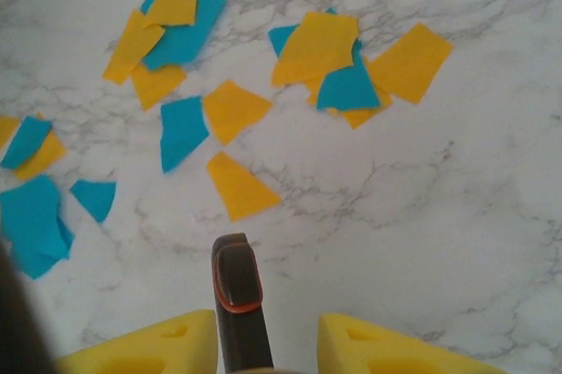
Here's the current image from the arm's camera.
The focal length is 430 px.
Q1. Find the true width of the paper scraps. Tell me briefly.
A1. Close to 44 mm.

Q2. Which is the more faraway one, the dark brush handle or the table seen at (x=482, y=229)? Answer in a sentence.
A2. The table, it's more distant.

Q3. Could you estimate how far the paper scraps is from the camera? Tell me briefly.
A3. About 354 mm.

